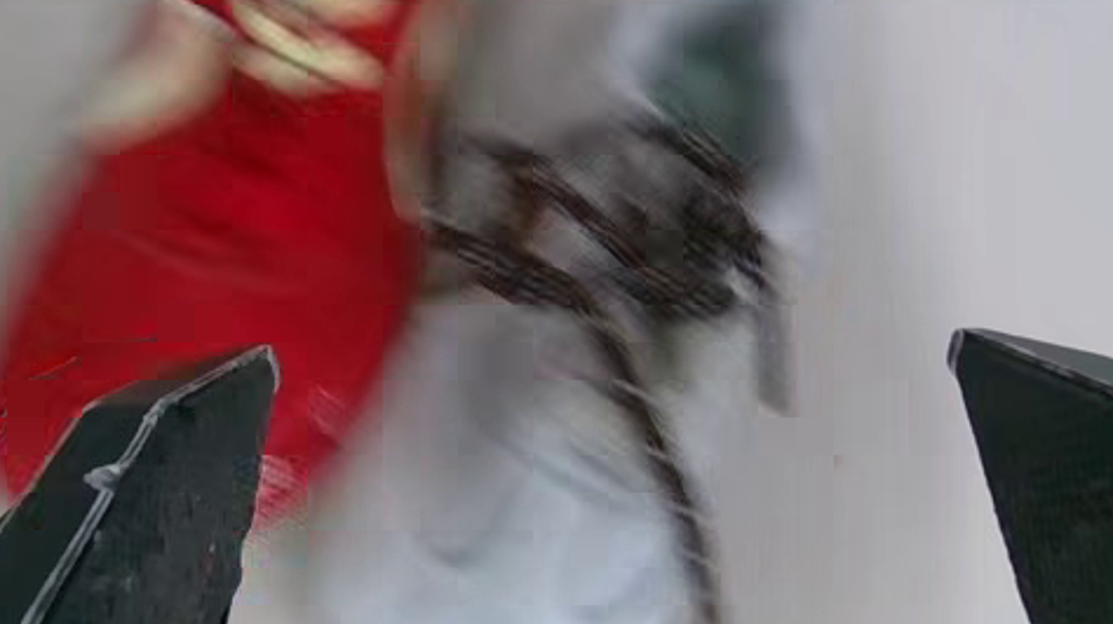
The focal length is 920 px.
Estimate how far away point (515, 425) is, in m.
0.169
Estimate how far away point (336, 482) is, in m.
0.169
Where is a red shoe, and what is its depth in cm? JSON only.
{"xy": [238, 209], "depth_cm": 17.9}
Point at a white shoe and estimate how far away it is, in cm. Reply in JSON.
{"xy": [515, 559], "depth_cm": 16.3}
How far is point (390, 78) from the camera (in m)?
0.192
